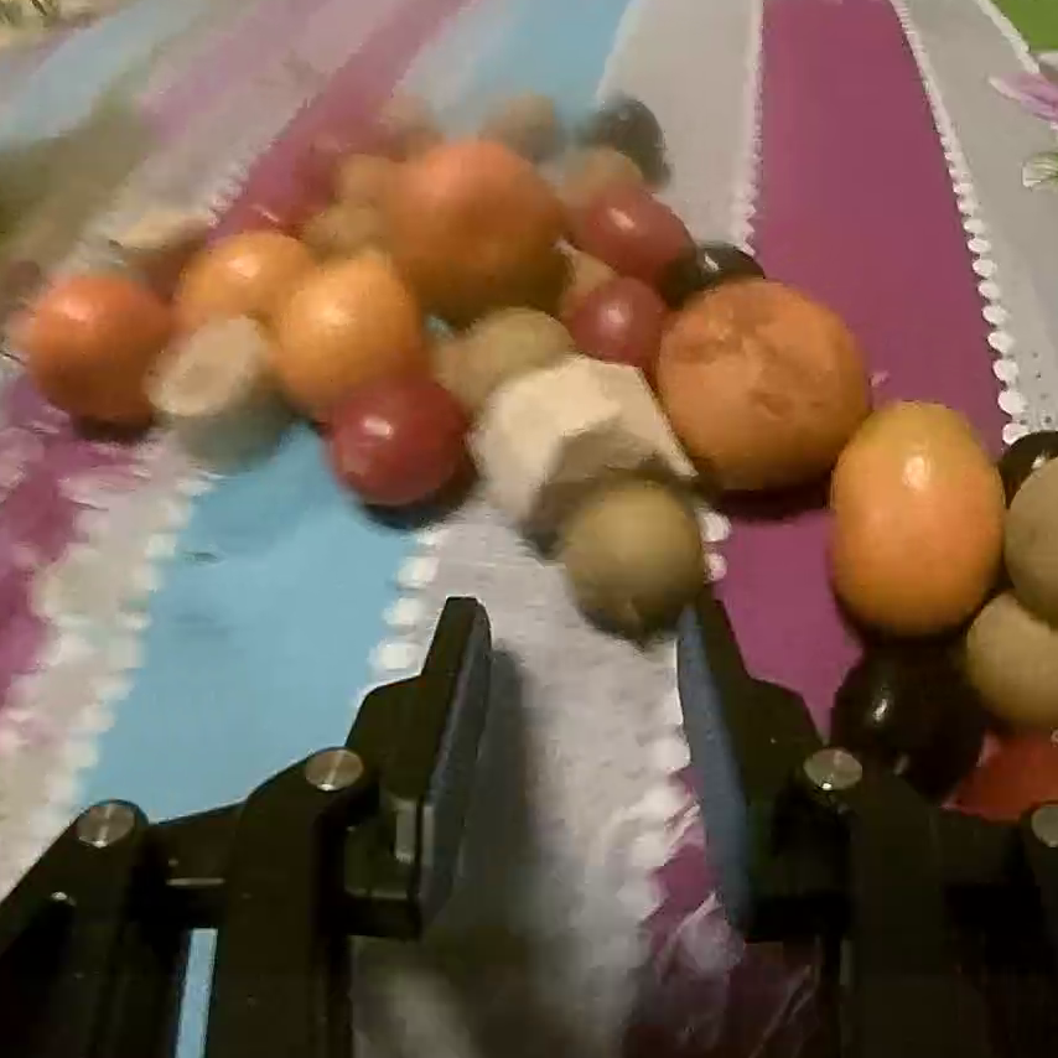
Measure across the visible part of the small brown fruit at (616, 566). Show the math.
Real size ≈ 2.5 cm
Edge pixels: (570, 590), (700, 525)
Size in pixels = √((700 - 570)² + (590 - 525)²) = 145 px
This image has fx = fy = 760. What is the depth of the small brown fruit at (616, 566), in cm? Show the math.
Distance from the camera = focal length × real size / size in pixels = 760 × 2.5 / 145 = 13.1 cm
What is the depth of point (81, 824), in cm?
6.2
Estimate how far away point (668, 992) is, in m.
0.094
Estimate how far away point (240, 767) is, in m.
0.124
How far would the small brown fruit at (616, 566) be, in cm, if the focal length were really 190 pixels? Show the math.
Distance from the camera = focal length × real size / size in pixels = 190 × 2.5 / 145 = 3.3 cm
